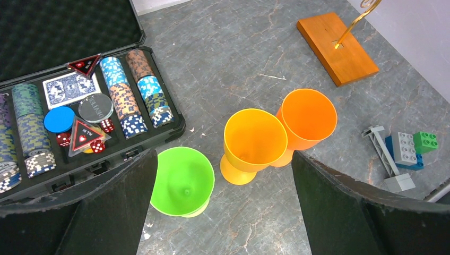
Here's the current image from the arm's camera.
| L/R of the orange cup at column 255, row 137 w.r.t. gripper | right |
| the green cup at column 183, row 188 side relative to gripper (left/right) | left |
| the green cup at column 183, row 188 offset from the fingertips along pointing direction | 3.1 inches |
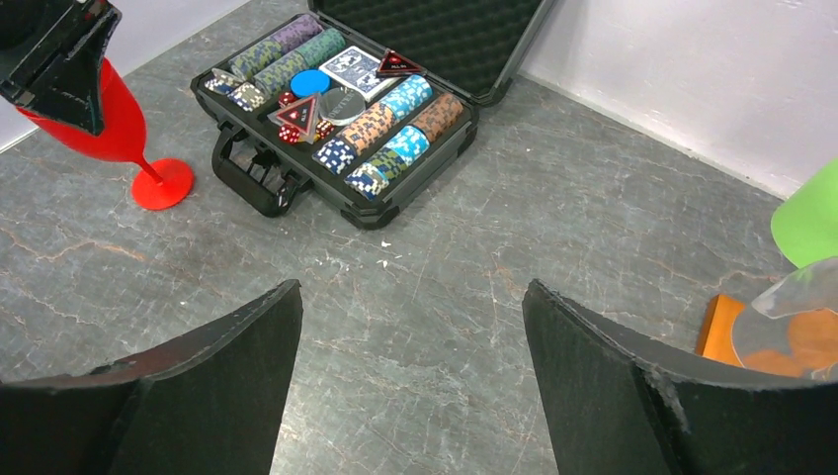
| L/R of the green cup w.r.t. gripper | right |
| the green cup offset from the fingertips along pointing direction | 4.3 inches |
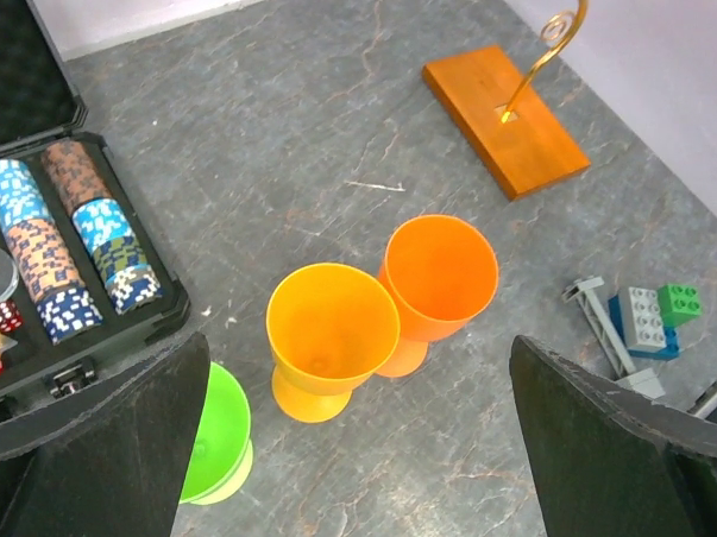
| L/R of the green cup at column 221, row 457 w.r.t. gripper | left |
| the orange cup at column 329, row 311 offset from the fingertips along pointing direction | 5.9 inches |
